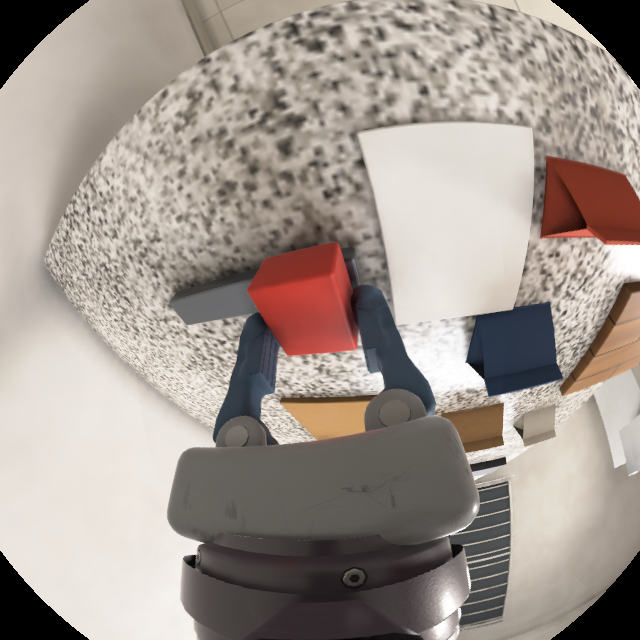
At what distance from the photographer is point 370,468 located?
0.04m

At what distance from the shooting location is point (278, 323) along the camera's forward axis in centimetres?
11.1

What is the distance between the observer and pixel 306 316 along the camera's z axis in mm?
105

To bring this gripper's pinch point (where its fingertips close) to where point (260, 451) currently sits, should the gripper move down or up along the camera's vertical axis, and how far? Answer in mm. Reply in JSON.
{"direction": "down", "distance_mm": 32}

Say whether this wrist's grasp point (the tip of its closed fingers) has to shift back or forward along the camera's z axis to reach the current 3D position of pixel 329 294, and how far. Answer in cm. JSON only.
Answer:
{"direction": "back", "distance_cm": 2.9}

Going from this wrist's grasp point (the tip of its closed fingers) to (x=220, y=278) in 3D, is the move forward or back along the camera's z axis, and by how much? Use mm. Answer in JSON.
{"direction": "forward", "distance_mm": 24}

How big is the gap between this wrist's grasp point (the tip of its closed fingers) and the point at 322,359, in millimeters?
83

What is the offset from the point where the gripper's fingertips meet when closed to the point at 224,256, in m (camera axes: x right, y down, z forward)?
(-0.056, -0.038, 0.014)

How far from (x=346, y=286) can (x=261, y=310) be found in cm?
4.1

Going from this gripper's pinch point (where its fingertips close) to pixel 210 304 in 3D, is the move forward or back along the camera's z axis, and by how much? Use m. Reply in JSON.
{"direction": "forward", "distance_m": 0.026}

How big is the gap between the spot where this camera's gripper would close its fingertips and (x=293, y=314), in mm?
20

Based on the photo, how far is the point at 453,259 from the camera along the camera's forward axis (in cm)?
11.4

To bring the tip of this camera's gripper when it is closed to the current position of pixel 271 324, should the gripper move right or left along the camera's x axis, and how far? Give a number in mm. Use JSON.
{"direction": "left", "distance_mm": 20}

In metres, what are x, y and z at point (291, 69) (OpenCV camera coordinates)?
(-0.012, -0.107, 0.060)

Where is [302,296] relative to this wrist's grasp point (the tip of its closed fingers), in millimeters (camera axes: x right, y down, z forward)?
(-4, -8, -26)

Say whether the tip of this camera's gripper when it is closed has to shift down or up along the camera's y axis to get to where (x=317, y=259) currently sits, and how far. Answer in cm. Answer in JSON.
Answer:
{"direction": "up", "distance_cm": 2.4}

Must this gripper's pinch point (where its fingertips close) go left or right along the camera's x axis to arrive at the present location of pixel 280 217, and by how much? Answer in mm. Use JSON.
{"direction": "left", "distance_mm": 17}

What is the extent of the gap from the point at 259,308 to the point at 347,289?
0.04 metres

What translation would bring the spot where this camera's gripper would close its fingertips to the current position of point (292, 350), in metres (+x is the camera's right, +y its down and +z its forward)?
(-0.011, 0.017, 0.001)

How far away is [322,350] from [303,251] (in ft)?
0.17
